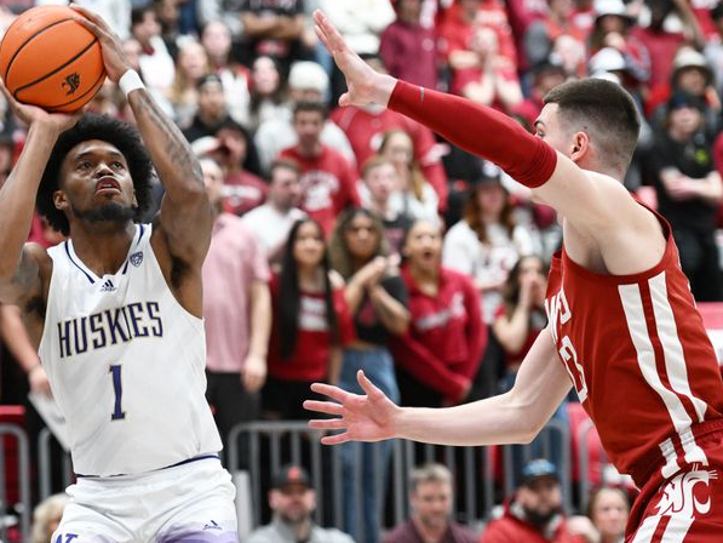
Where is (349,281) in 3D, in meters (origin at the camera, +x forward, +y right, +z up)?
(11.85, -0.09, -0.08)

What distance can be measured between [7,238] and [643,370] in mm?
2509

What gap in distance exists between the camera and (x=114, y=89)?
43.4 ft

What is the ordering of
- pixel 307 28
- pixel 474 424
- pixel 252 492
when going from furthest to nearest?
pixel 307 28, pixel 252 492, pixel 474 424

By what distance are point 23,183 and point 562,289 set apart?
2.18 meters

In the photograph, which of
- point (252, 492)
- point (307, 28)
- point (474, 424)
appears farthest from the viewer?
point (307, 28)

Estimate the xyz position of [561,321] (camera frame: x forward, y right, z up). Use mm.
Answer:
(5705, 707, -178)

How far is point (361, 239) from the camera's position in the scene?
11.9 meters

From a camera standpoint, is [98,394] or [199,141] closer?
[98,394]

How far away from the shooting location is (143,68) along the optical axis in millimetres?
14918

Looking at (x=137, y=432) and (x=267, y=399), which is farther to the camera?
(x=267, y=399)

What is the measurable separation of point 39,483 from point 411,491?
2.62 meters

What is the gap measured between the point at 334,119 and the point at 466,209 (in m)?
2.45

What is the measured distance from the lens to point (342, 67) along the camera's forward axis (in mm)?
5414

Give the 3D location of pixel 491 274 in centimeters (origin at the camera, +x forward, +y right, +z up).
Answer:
(1299, 105, -2)

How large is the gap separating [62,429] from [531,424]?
5.40m

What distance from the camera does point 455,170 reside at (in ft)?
51.2

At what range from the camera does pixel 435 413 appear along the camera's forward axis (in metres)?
6.14

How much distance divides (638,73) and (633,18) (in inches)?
61.9

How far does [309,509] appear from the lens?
10839 millimetres

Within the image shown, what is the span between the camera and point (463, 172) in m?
15.5

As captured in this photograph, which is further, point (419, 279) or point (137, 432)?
point (419, 279)

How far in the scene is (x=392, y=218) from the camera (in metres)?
12.9
